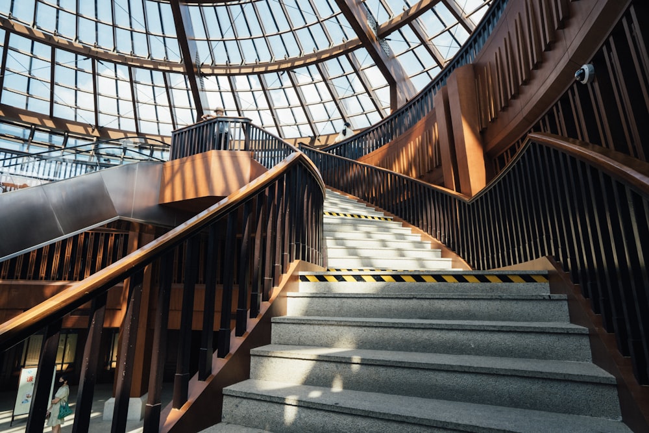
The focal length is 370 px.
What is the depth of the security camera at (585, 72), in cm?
334.1
